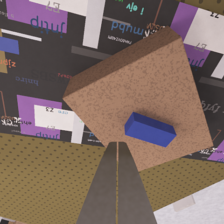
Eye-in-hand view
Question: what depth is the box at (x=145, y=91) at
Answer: 8.2 inches

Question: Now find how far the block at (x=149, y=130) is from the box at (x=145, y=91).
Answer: 2.0 inches

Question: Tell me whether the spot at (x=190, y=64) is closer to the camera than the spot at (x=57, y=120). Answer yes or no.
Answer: yes

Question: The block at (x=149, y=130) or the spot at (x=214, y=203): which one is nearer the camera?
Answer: the block at (x=149, y=130)

